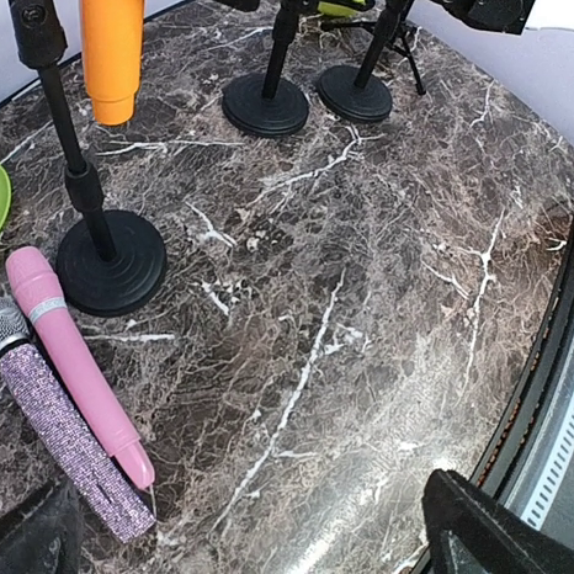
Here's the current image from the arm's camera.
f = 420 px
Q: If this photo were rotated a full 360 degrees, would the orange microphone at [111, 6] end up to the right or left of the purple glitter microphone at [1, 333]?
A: Right.
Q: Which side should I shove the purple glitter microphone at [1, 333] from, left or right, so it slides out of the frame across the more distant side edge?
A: Left.
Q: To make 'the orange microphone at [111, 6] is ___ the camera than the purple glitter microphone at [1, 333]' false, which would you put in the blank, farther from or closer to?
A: Farther from.
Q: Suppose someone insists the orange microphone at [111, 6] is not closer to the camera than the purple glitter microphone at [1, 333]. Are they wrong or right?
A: Wrong.
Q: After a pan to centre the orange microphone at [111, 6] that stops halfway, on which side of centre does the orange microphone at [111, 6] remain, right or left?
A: Left.
